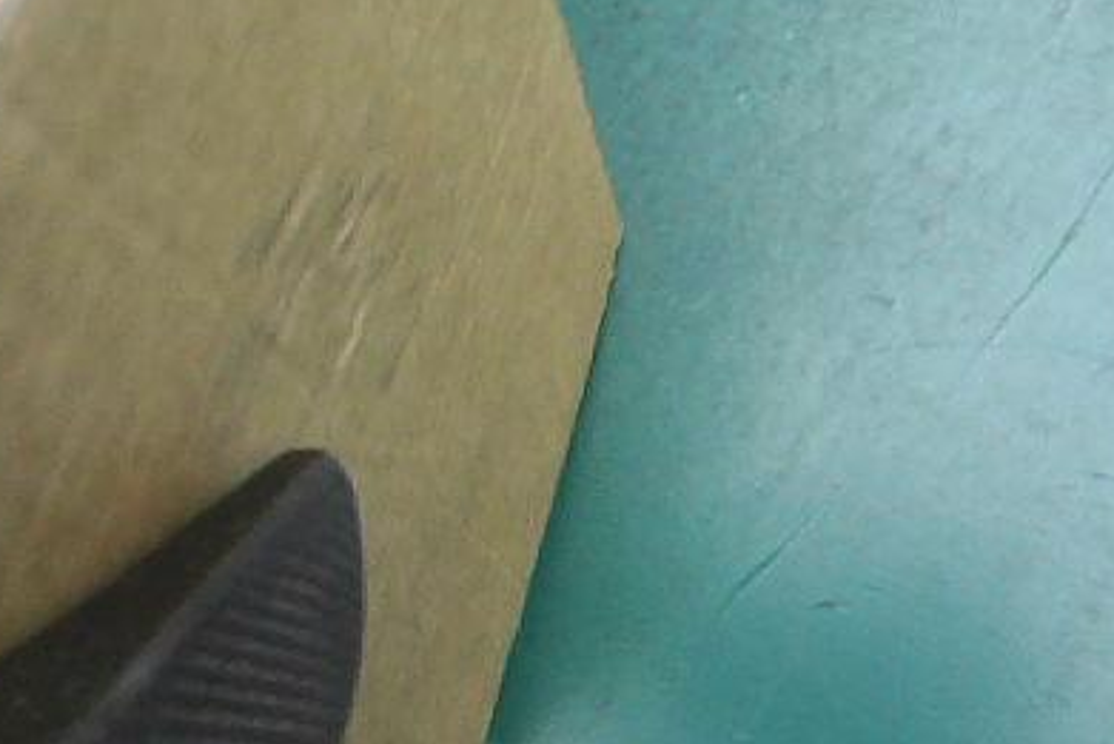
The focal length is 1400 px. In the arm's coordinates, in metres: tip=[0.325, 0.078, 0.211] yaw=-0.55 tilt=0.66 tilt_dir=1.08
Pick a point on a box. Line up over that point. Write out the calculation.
Box: at (209, 129)
Going straight down, the gripper lands at: (766, 576)
Gap right in the image ≈ -0.039 m
Gap up in the image ≈ 0.029 m
Image right, in the arm's axes = (cos(yaw), sin(yaw)) = (cos(-0.55), sin(-0.55)) = (0.853, -0.523)
Image up, in the arm's axes = (-sin(yaw), cos(yaw)) = (0.523, 0.853)
Move = gap right · image right + gap up · image up = -0.039 · (0.853, -0.523) + 0.029 · (0.523, 0.853) = (-0.018, 0.045) m
Goal = tip + move = (0.325, 0.078) + (-0.018, 0.045) = (0.307, 0.123) m
Length of the move = √((-0.018)² + 0.045²) = 0.048 m
Already lined up (within 0.02 m)? 0.048 ≥ 0.02, so no
